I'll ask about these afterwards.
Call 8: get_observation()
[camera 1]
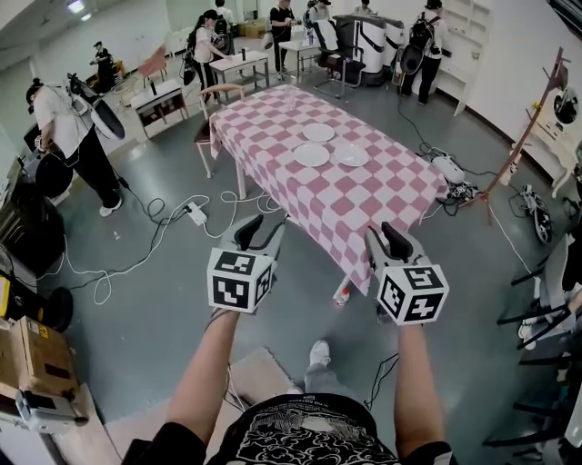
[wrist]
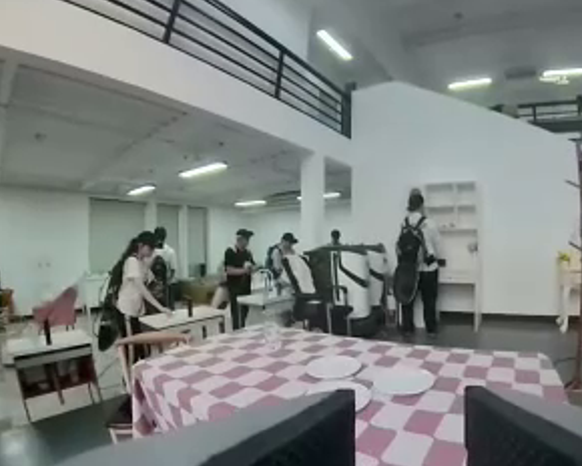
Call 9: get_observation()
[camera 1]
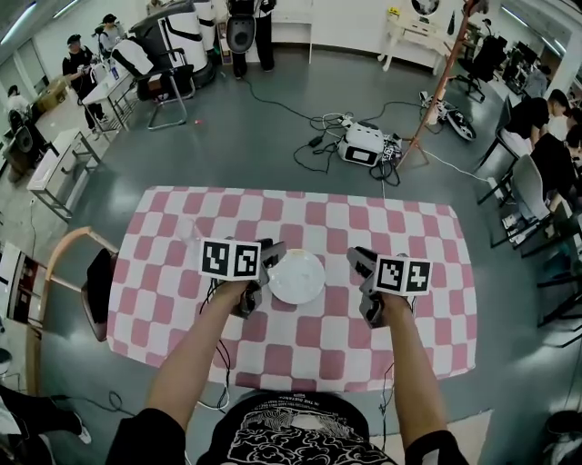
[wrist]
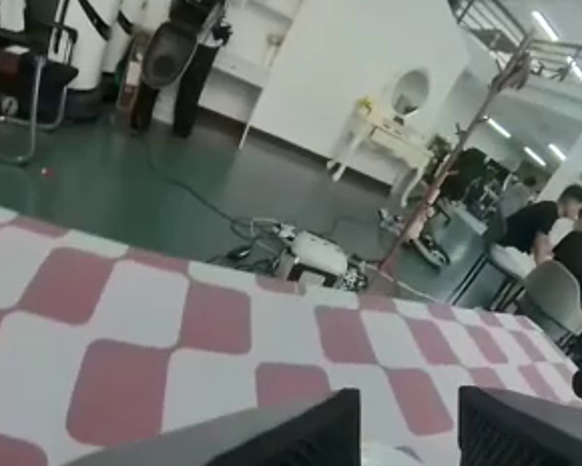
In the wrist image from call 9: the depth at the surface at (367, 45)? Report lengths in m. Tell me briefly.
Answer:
Close to 2.96 m.
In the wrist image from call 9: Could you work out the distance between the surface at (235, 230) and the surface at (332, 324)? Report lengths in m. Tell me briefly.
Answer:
It comes to 1.54 m.
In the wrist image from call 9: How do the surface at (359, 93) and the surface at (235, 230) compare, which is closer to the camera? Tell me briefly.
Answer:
The surface at (235, 230), it seems.
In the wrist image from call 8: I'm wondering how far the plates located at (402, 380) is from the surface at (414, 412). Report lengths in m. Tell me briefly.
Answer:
Approximately 0.15 m.
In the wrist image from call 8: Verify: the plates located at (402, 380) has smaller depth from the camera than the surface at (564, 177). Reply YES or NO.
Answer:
YES.
